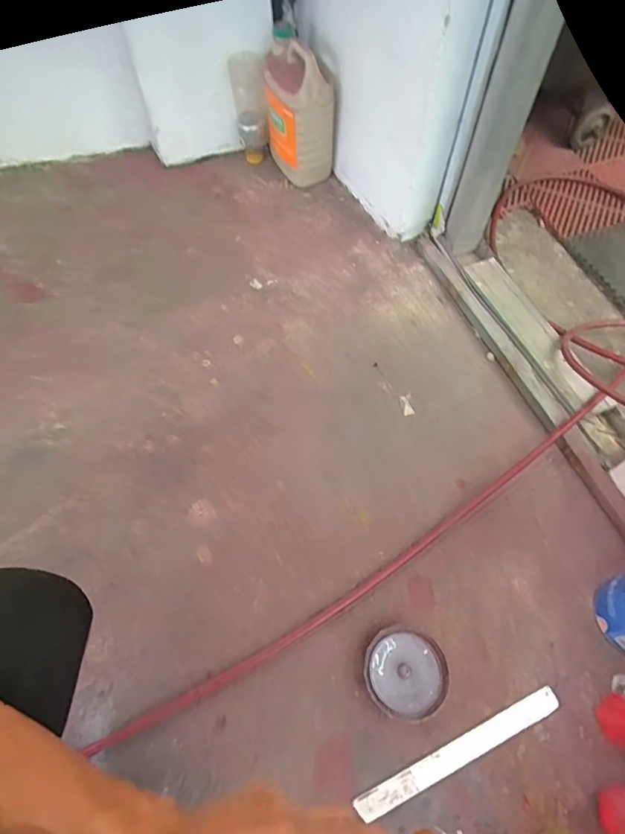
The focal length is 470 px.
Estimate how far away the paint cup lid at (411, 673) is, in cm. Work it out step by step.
Edges: (406, 628), (406, 721)
Real size ~ 11.9 cm
Apparent size = 721 - 628 = 93 px
Distance from the camera = focal length * real size / apparent size = 470 * 11.9 / 93 = 60.1 cm
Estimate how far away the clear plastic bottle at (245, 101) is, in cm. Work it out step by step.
Edges: (244, 51), (252, 164)
Real size ~ 24.4 cm
Apparent size = sqrt((252 - 244)**2 + (164 - 51)**2) = 113 px
Distance from the camera = focal length * real size / apparent size = 470 * 24.4 / 113 = 101.5 cm
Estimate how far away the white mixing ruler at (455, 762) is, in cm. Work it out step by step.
Edges: (358, 814), (555, 697)
Real size ~ 28.0 cm
Apparent size = sqrt((555 - 358)**2 + (814 - 697)**2) = 229 px
Distance from the camera = focal length * real size / apparent size = 470 * 28.0 / 229 = 57.5 cm
